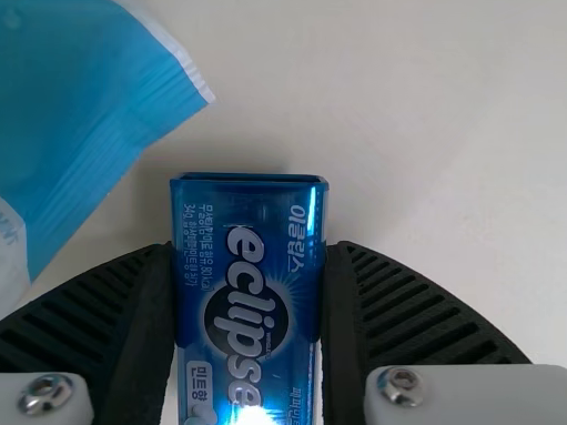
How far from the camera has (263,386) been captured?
0.357 ft

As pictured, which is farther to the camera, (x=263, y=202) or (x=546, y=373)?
(x=263, y=202)

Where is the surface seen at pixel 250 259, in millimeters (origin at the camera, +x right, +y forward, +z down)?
(-8, 105, 11)

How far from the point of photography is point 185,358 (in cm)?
10.9

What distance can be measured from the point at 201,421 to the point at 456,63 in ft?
0.42

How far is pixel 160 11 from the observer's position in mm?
134

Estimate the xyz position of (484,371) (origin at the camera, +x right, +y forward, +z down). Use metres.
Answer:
(0.030, 0.064, 0.024)

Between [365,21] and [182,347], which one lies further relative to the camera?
[365,21]

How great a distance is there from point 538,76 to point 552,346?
0.09 m

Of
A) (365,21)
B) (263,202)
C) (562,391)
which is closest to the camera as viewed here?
(562,391)

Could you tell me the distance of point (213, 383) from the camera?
10.9cm

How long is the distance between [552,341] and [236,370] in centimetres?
11.4

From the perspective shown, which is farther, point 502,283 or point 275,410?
point 502,283

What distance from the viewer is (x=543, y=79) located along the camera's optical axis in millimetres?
140

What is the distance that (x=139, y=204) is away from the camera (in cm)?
14.0

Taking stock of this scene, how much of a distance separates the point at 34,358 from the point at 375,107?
114mm

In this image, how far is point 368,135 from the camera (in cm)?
14.0

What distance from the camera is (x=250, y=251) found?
10.5 cm

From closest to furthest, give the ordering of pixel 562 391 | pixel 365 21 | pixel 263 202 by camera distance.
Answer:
pixel 562 391, pixel 263 202, pixel 365 21

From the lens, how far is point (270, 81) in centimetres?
13.7

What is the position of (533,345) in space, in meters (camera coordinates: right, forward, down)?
(0.087, 0.150, 0.047)

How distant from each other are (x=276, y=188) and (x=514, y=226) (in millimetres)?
90
